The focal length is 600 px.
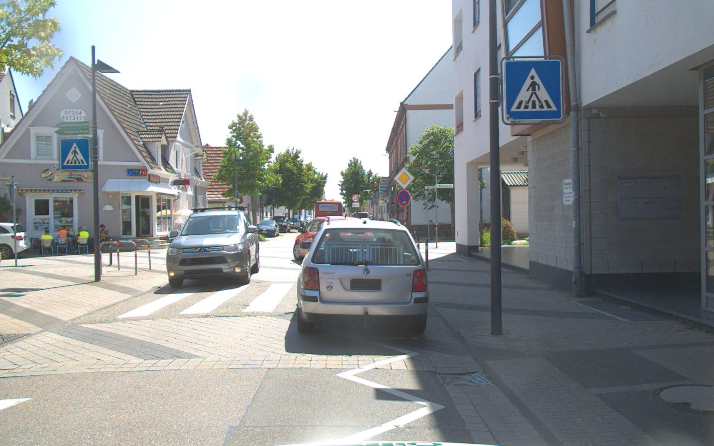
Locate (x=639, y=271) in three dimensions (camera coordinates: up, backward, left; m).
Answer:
(-0.87, -10.55, -4.87)

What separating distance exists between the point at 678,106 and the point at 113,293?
11.6 m

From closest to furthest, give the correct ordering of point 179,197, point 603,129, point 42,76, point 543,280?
point 42,76 < point 603,129 < point 543,280 < point 179,197

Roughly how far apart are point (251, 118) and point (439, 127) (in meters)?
15.3

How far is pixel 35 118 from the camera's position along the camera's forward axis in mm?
29829

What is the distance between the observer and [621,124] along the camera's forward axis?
10.5 meters

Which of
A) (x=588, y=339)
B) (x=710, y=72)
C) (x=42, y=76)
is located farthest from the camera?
(x=42, y=76)

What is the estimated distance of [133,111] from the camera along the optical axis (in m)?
35.9

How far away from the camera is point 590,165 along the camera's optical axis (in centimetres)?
1052

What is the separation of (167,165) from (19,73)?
87.0 ft

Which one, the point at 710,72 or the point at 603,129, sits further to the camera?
the point at 603,129

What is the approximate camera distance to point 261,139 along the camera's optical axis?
44795 mm

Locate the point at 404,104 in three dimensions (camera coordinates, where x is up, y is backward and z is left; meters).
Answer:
(8.13, -44.82, -3.07)

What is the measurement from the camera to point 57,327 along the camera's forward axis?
9.01m

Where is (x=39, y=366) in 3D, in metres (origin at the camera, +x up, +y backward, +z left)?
(-1.53, -6.58, 3.55)

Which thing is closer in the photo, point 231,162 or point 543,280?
point 543,280

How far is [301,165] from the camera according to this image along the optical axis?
69.0 meters

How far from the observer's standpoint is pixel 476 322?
339 inches

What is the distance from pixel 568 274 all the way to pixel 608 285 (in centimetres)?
109

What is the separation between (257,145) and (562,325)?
125ft

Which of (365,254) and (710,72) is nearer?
(365,254)

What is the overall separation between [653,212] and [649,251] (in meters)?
0.65

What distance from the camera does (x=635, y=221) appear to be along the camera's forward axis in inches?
415
